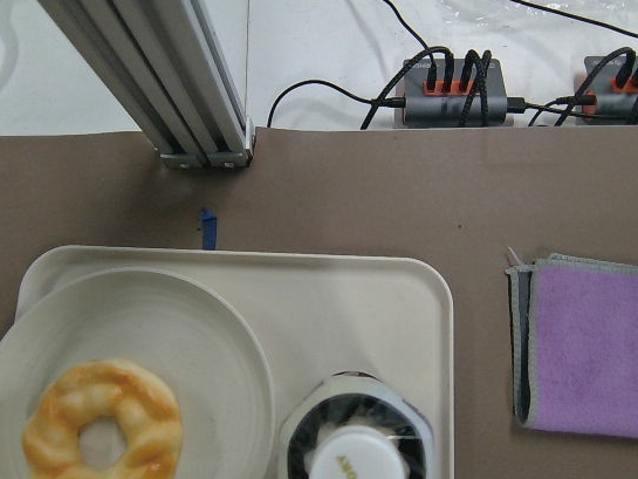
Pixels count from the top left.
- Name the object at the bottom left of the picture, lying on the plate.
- A ring-shaped pastry or bread
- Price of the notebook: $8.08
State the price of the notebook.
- $8.08
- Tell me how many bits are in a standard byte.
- Eight bits
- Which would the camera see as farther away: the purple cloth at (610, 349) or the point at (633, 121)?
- the point at (633, 121)
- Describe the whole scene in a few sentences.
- A cream tray sits on a brown surface, holding a round plate with a golden ring-shaped pastry and a container with a white lid. A folded cloth lies to the right of the tray. Behind them are a metal post and grey devices with black cables plugged in, on a white surface.
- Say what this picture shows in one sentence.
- The picture shows a tabletop with food on a tray, a folded cloth beside it, and a metal post and cabled devices at the back.
